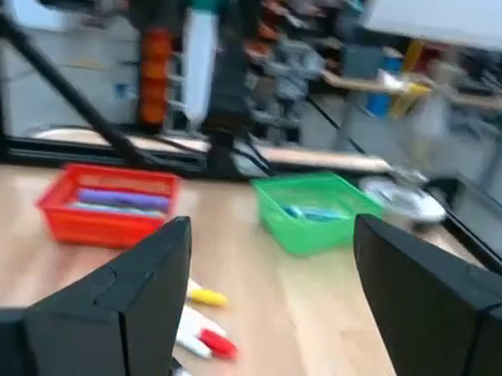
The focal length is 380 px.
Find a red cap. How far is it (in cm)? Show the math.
Location: (221, 345)
Edges: (200, 334), (235, 356)
Apparent span = sqrt((235 - 200)^2 + (356 - 334)^2) = 41 px
True span: about 3.7 cm
Distance = focal length * true span / apparent span = 380 * 3.7 / 41 = 34.3 cm
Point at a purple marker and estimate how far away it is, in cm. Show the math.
Location: (89, 196)
Edges: (77, 194), (169, 204)
Apparent span = sqrt((169 - 77)^2 + (204 - 194)^2) = 93 px
True span: about 12.0 cm
Distance = focal length * true span / apparent span = 380 * 12.0 / 93 = 49.0 cm
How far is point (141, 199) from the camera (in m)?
0.511
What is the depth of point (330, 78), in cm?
218.5
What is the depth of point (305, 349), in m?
0.360
